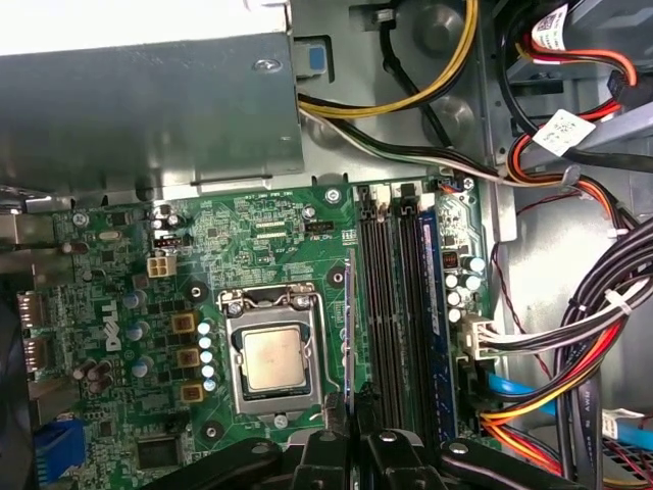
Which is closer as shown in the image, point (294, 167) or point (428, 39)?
point (294, 167)

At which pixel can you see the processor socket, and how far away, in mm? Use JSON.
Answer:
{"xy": [273, 359], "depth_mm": 210}

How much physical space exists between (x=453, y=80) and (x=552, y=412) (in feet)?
0.503

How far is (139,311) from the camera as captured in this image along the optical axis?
213 millimetres

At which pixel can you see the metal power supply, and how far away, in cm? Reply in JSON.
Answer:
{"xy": [144, 113], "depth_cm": 10.7}

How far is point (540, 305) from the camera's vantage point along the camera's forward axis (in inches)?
9.32

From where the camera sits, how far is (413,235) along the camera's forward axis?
20.8 cm

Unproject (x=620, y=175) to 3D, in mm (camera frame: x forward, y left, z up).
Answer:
(190, -140, 36)

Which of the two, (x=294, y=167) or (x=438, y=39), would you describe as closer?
(x=294, y=167)

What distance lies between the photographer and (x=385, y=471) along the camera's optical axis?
0.086 meters

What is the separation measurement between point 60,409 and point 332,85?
223 millimetres

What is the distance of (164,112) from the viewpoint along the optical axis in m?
0.108

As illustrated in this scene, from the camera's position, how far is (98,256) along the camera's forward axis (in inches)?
8.34

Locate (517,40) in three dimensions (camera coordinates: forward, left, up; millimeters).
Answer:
(182, -88, 96)

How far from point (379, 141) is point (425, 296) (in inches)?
3.30

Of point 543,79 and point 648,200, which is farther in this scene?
point 543,79

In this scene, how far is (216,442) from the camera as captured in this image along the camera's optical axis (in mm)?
216

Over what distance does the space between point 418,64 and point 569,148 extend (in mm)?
107

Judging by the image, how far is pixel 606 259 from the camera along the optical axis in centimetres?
17.1
